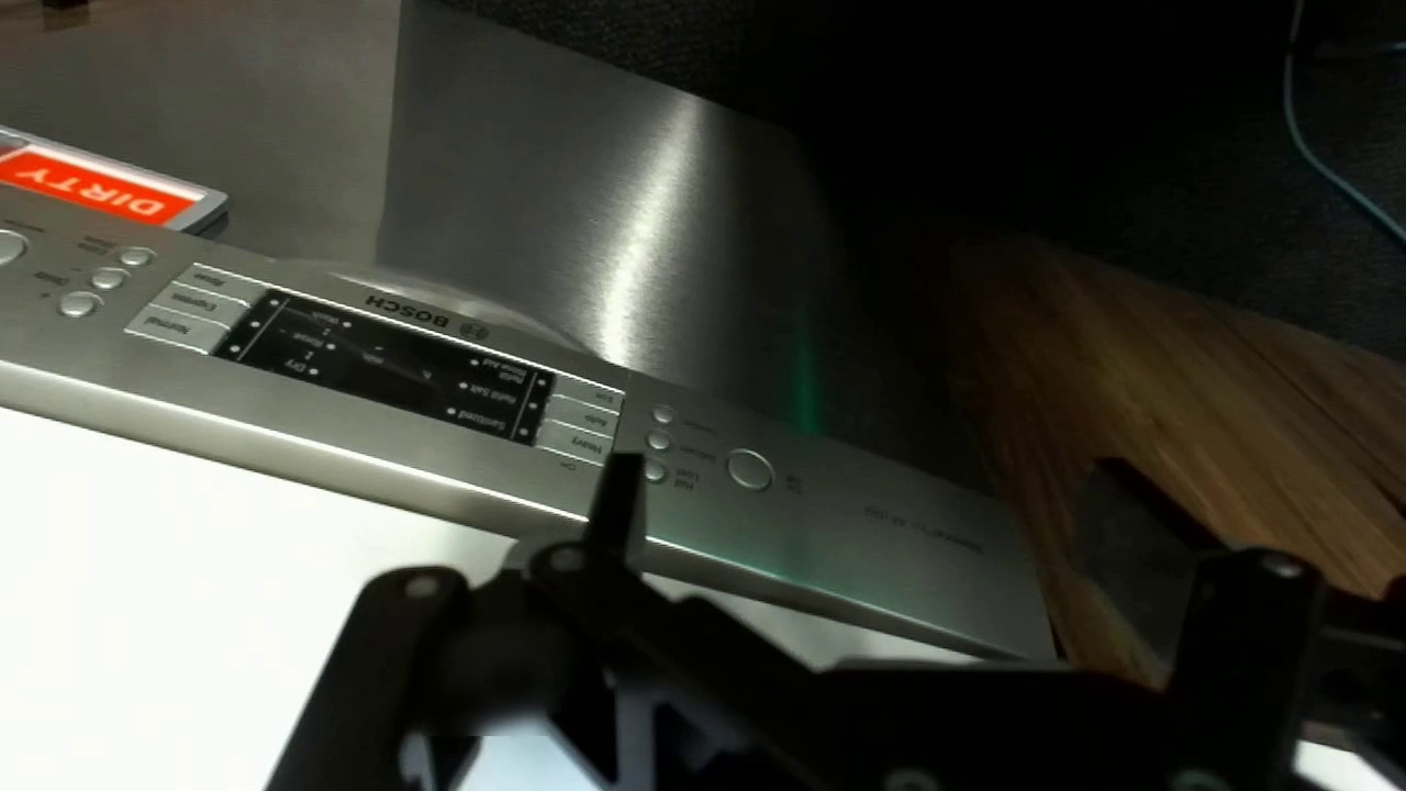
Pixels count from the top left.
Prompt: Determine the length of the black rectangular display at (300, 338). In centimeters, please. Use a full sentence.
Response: The overall length of the black rectangular display at (300, 338) works out to 11.9 cm.

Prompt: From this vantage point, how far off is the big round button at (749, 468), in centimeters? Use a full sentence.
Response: The big round button at (749, 468) appears at a camera distance of 34.5 cm.

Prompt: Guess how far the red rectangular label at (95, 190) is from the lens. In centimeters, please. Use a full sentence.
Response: In this image, the depth of the red rectangular label at (95, 190) is roughly 35.7 cm.

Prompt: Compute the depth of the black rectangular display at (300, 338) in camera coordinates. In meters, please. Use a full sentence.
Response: Relative to the camera, the black rectangular display at (300, 338) sits at a depth of 0.314 m.

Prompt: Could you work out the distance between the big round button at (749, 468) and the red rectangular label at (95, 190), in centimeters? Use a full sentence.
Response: Measured in 3D, the distance from the big round button at (749, 468) to the red rectangular label at (95, 190) is 31.4 cm.

